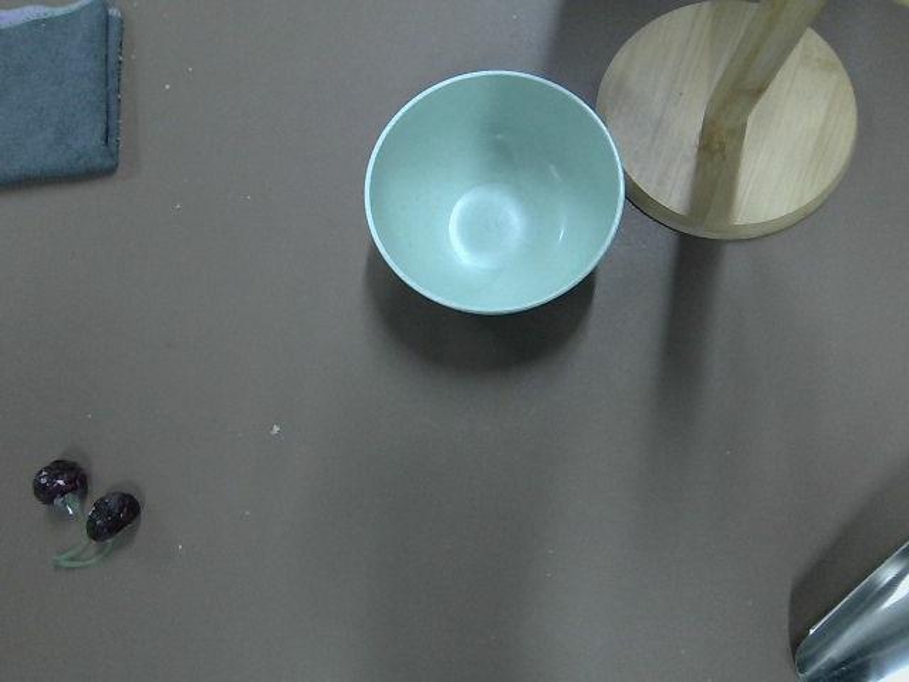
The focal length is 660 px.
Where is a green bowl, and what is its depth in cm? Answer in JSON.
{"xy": [497, 185], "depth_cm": 38.7}
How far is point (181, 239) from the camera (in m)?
0.409
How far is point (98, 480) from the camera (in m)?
0.383
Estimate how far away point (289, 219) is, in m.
0.405
